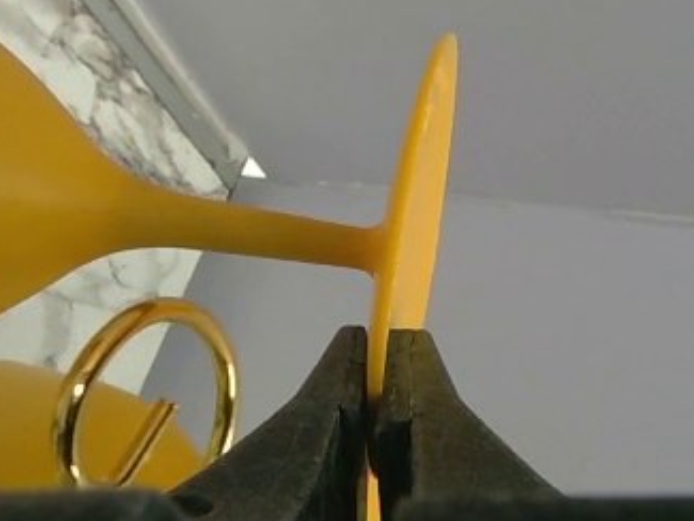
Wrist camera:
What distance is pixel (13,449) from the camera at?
Close to 11.1 inches.
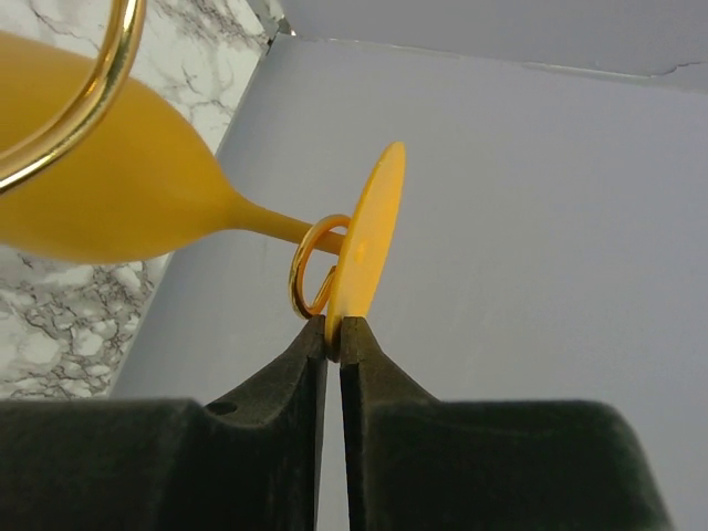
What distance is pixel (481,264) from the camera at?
Close to 15.8 inches.
